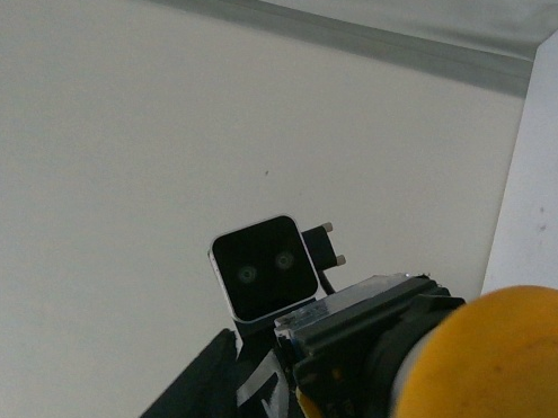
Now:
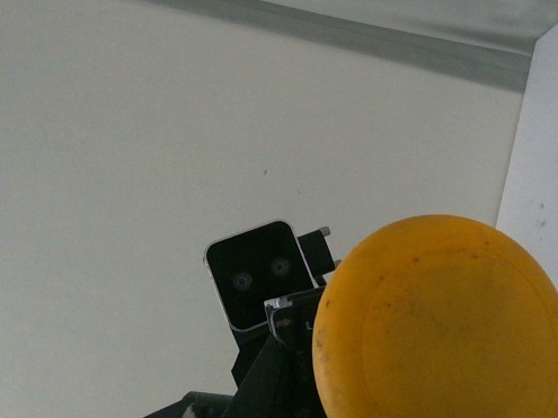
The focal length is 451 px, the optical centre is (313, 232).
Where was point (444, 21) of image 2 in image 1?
[447, 26]
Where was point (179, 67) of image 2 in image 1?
[182, 66]
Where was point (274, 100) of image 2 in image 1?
[276, 101]
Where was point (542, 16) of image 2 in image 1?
[544, 22]
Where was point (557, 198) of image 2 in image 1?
[557, 203]
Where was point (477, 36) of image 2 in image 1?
[479, 41]
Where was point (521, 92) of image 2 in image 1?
[522, 97]
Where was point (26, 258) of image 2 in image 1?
[25, 255]
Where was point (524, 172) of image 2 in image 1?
[525, 177]
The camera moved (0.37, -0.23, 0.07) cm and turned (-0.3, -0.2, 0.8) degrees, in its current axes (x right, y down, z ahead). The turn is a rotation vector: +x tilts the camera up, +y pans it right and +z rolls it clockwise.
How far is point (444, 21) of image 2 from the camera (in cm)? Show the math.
Same point in image 1: (447, 26)
Lens distortion: small
With the camera's turn undone = (447, 26) rotated by (0.3, 0.2, -0.8) degrees = (446, 21)
Parallax in x = 446 - 444 = 2 px, too small to triangulate
Depth ≈ 73.1 cm
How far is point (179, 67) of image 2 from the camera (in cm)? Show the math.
Same point in image 1: (182, 66)
Lens distortion: small
With the camera's turn undone = (182, 66) rotated by (0.3, 0.2, -0.8) degrees = (181, 65)
Parallax in x = 181 - 179 = 2 px, too small to triangulate
Depth ≈ 75.5 cm
